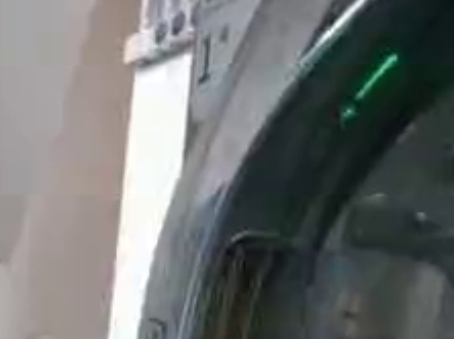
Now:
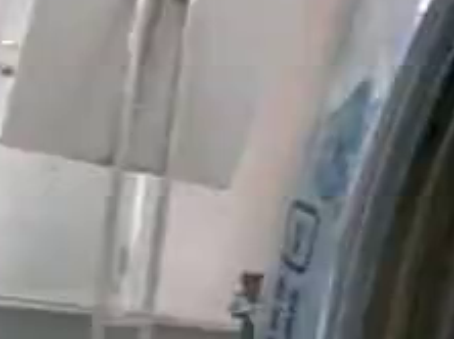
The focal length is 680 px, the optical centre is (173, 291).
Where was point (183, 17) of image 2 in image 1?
out of view
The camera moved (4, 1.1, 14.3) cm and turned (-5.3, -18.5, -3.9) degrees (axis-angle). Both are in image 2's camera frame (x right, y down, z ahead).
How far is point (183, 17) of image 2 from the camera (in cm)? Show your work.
Same point in image 1: out of view, so can't triangulate
Depth by eye ≈ 162.3 cm
